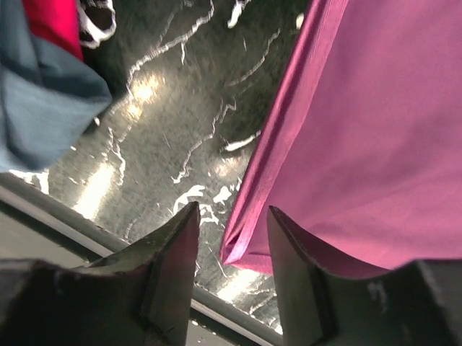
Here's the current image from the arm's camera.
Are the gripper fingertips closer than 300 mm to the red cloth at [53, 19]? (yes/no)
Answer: yes
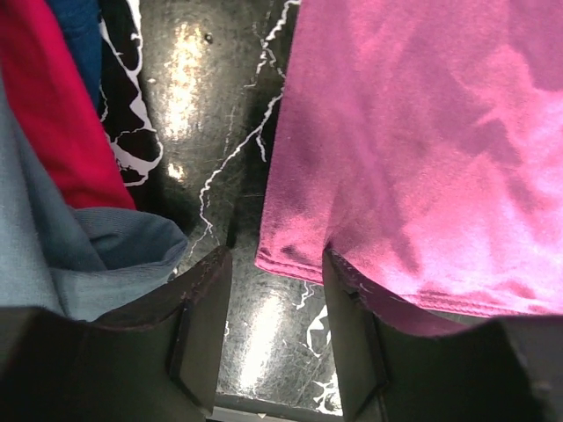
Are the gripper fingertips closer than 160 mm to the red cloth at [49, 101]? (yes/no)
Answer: yes
